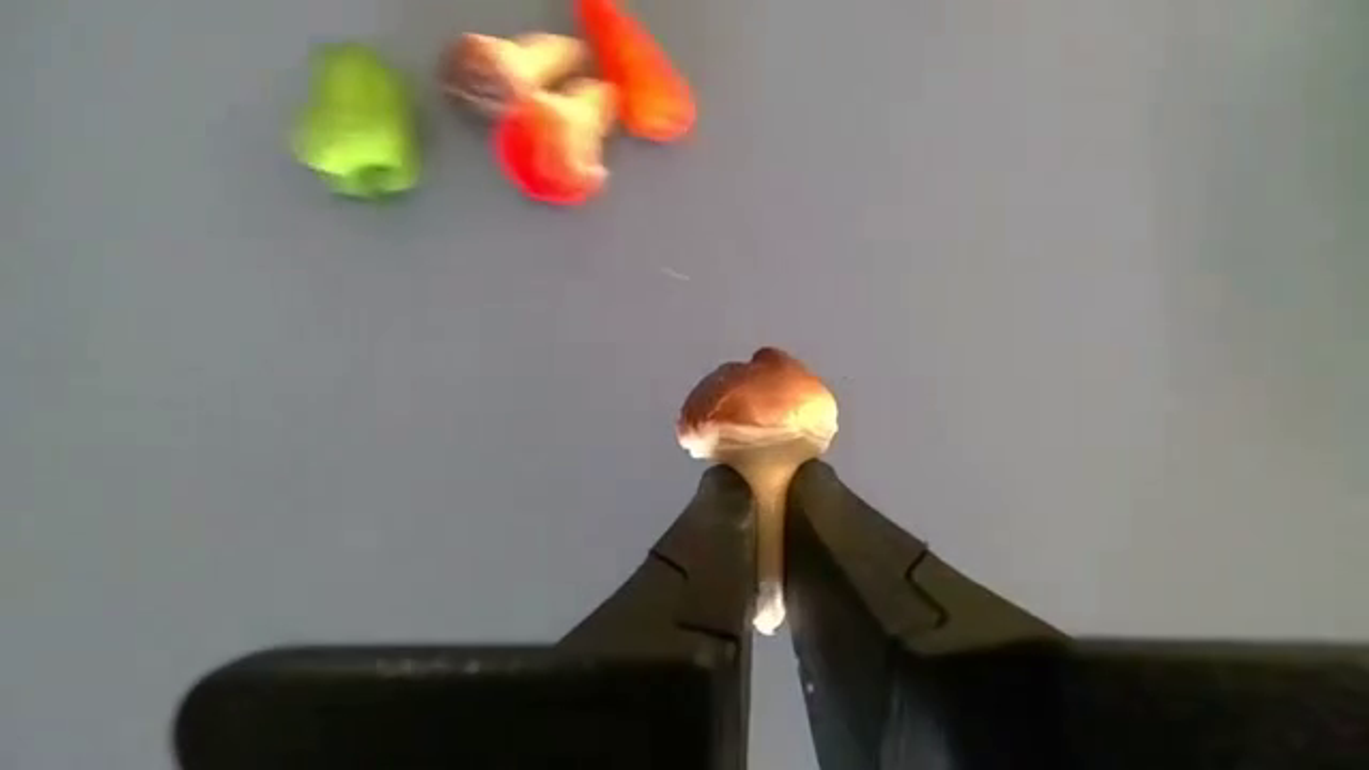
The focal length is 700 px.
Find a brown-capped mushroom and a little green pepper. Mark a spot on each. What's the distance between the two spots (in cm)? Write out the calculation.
Brown-capped mushroom: pixel (497, 67), depth ≈ 16.9 cm
Little green pepper: pixel (354, 140), depth ≈ 16.5 cm
Difference in the image plane ≈ 3.8 cm
Depth difference = 16.9 - 16.5 = 0.4 cm
Straight-line distance = sqrt(difference in the image plane^2 + depth difference^2) = sqrt(3.8^2 + 0.4^2) = 3.8 cm
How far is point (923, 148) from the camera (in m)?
0.19
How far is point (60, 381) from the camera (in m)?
0.17
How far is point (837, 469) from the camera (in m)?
0.17
